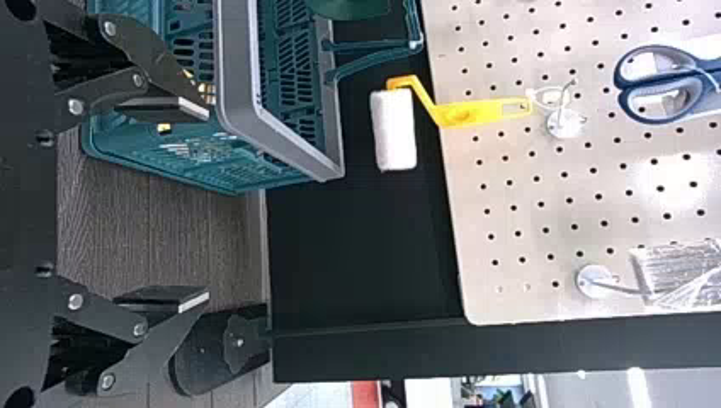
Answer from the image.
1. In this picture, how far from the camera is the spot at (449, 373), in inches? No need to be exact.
17
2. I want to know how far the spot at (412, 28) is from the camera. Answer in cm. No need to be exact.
41
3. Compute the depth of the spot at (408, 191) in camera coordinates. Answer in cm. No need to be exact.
47
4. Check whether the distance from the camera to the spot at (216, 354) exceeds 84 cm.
No.
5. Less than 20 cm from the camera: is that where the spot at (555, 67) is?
No.
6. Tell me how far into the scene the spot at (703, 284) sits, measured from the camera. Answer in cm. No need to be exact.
29
